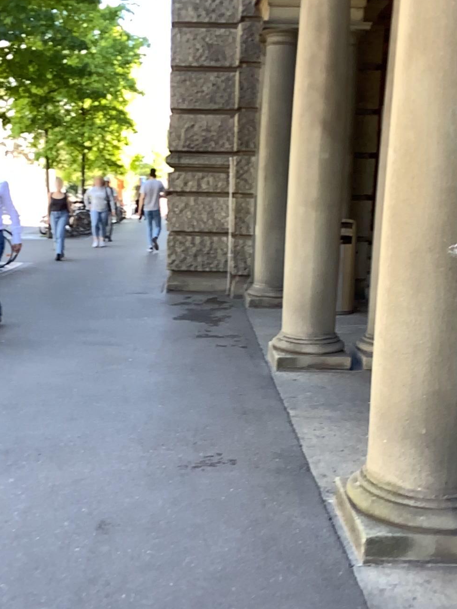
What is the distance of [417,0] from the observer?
265cm

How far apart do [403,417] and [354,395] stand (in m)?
2.11

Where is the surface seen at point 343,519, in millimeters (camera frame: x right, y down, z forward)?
(459, 863, 2978)

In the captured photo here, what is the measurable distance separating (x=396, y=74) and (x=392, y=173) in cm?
36

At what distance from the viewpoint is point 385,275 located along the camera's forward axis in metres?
2.80

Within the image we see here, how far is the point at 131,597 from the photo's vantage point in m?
2.55

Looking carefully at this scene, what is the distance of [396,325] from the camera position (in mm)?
2824

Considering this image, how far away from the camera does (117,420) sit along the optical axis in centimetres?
449

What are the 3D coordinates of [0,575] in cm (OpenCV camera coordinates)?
(-84, 100, 267)

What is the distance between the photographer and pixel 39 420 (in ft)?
14.7

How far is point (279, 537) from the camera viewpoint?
2.99 meters

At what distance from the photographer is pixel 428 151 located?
8.94 feet

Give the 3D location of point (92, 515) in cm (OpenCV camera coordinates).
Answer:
(-59, 92, 319)

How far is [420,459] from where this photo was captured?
2865 millimetres
